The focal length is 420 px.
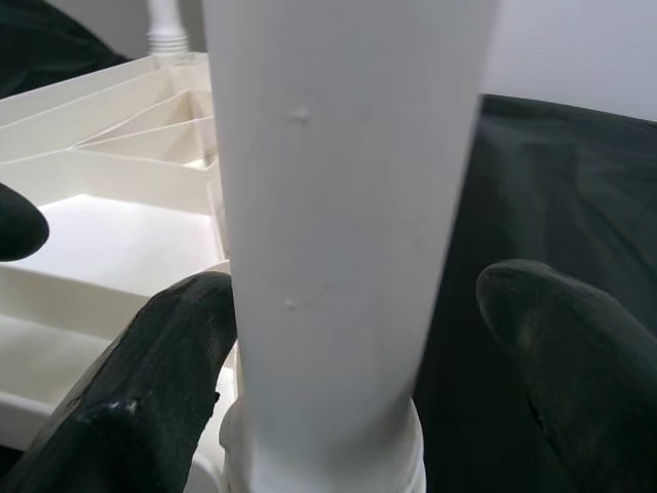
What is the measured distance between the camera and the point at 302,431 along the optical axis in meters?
0.07

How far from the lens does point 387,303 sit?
0.06m

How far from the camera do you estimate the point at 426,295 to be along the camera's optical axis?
66mm

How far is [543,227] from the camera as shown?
295 millimetres

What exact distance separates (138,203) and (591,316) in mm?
284

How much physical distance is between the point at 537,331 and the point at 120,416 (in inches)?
2.81

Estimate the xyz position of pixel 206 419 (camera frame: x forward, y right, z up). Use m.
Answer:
(0.073, -0.022, -0.032)

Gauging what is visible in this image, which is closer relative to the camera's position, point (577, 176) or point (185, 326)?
point (185, 326)

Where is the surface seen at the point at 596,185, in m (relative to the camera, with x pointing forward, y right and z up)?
(0.366, 0.241, 0.051)

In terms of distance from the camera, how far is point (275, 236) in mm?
59

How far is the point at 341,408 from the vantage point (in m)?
0.07

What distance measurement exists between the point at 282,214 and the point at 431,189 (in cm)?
2.0

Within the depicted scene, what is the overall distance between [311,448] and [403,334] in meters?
0.03

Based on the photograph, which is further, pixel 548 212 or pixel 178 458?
pixel 548 212

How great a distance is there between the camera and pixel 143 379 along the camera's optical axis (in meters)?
0.06

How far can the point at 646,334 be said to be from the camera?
0.218 feet

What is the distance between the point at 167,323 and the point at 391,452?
0.05 m

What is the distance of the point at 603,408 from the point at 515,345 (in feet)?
0.07

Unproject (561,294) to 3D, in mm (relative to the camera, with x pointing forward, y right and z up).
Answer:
(76, 43, -10)

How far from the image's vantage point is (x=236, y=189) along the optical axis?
61 mm
